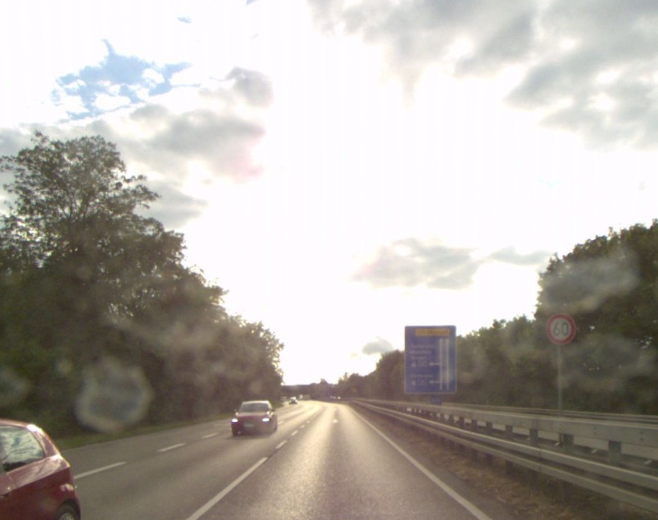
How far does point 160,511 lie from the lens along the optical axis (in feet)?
26.6

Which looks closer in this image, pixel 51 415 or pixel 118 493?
pixel 118 493

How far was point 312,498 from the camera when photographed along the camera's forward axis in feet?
28.5

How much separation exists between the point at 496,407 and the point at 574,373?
1505 centimetres

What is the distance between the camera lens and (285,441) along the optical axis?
2000cm

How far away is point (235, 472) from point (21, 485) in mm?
8043

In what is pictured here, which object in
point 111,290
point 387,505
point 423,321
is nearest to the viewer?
point 387,505

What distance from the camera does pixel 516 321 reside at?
183ft

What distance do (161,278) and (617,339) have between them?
29.8m

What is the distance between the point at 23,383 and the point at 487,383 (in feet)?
179

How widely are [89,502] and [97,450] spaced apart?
35.9ft

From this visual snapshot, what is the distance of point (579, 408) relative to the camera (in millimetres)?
39033

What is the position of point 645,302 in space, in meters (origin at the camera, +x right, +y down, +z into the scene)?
(16.78, 2.29, 31.00)

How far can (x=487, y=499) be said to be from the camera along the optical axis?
8.10 metres

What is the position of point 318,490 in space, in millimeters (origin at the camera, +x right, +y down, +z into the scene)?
(-186, 3956, 9444)

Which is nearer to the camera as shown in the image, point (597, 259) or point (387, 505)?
point (387, 505)

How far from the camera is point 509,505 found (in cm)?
752

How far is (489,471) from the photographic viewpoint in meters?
11.0

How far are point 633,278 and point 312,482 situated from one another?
26.8 meters

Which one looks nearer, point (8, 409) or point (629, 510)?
point (629, 510)

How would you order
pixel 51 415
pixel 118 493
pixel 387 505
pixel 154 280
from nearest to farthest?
pixel 387 505, pixel 118 493, pixel 51 415, pixel 154 280

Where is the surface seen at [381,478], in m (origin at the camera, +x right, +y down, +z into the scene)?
(1.04, 4.23, 10.70)

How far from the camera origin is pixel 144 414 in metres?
35.9
